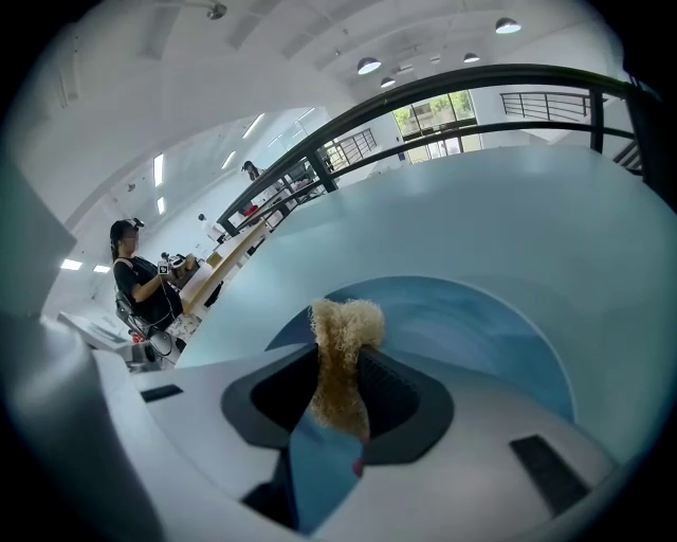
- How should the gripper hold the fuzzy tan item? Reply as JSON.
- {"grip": "gentle but secure", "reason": "it looks soft and could be squashed or slip"}
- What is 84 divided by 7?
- It's 12
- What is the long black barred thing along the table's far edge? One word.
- Railing
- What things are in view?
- Gripper, fuzzy tan object, table, blue round surface, railing, people, chair, ceiling lights, windows
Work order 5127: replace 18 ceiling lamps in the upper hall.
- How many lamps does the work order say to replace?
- The work order says to replace 18 lamps.
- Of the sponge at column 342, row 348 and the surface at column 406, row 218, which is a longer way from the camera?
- The surface at column 406, row 218
